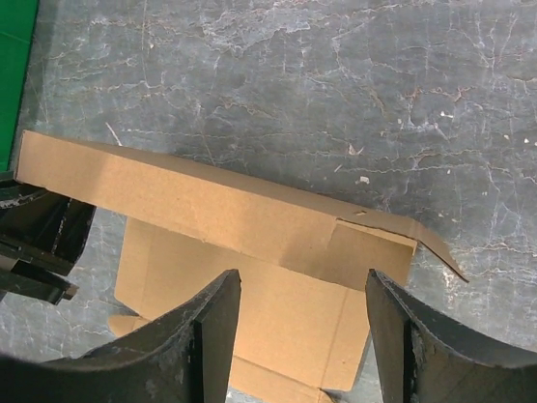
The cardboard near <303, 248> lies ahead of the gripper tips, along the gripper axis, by 0.026 metres.
